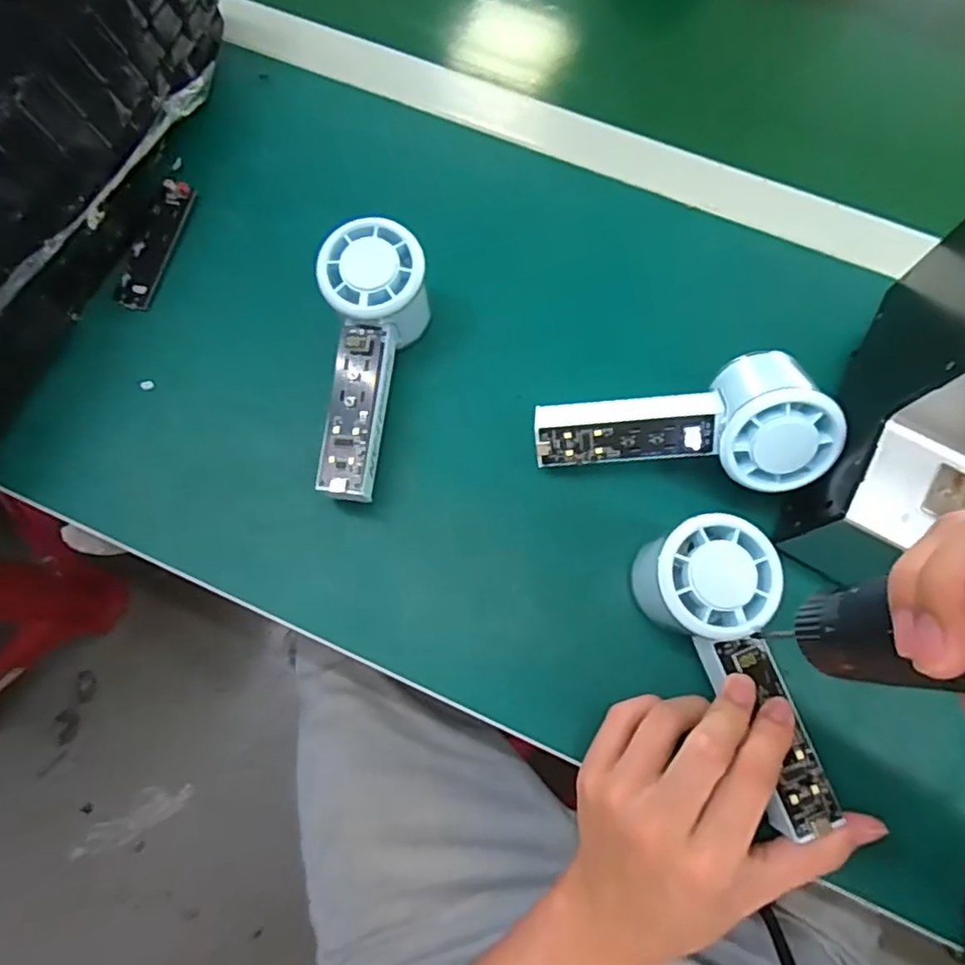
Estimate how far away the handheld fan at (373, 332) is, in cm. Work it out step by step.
Opposite edges: (367, 217), (367, 503)
True span ≈ 16.4 cm
Span in the image = 503 − 217 = 286 px
Focal length ≈ 630 px
Distance from the camera = focal length × true span / span in the image = 630 × 16.4 / 286 = 36.1 cm
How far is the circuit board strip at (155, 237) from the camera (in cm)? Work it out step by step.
Opposite edges: (182, 181), (126, 309)
True span ≈ 9.0 cm
Span in the image = √((182 − 126)² + (309 − 181)²) = 140 px
Distance from the camera = focal length × true span / span in the image = 630 × 9.0 / 140 = 40.5 cm
